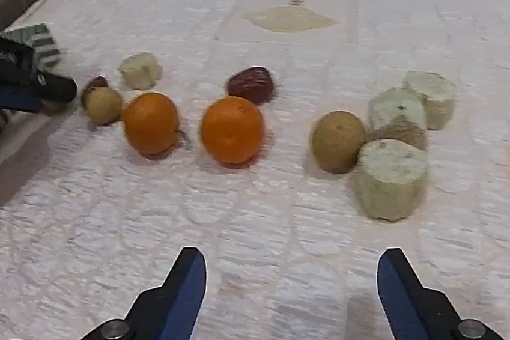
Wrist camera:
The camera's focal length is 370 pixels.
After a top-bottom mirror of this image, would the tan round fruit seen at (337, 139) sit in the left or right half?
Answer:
right
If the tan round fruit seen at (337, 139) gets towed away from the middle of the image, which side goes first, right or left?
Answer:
right
